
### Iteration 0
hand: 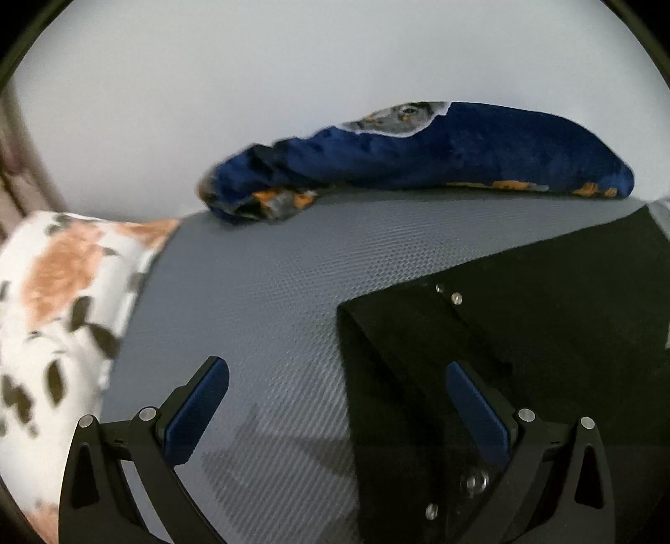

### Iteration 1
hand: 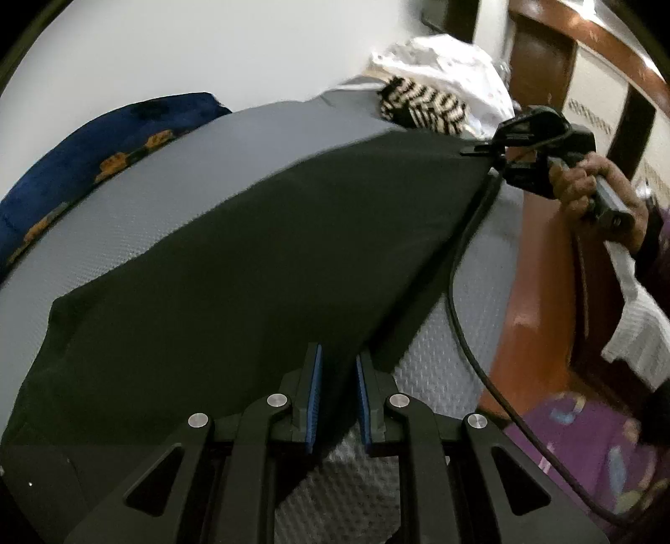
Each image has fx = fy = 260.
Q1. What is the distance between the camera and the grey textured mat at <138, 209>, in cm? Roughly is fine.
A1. About 23cm

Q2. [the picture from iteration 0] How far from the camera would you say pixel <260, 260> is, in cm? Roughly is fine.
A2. About 28cm

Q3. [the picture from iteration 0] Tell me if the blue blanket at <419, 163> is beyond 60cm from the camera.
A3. No

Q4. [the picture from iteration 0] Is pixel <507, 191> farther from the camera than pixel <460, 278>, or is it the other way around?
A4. Pixel <507, 191>

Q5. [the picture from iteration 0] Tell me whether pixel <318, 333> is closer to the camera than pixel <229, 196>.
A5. Yes

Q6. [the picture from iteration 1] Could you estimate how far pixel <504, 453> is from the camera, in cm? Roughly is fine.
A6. About 5cm

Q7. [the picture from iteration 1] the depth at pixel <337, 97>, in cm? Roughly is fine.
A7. About 64cm

